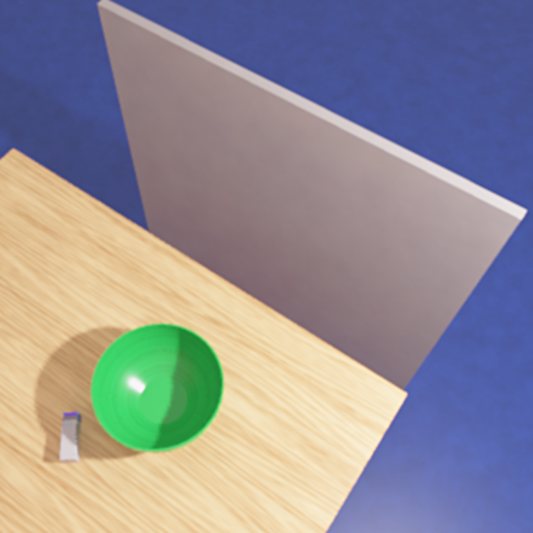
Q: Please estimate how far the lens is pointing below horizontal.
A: around 61 deg
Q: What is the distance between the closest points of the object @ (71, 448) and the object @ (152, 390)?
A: around 1.7 inches
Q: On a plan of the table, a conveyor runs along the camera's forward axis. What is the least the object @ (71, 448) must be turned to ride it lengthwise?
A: around 8 deg
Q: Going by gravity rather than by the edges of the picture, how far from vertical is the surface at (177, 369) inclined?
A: around 56 deg
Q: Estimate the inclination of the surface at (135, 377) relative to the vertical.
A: around 55 deg
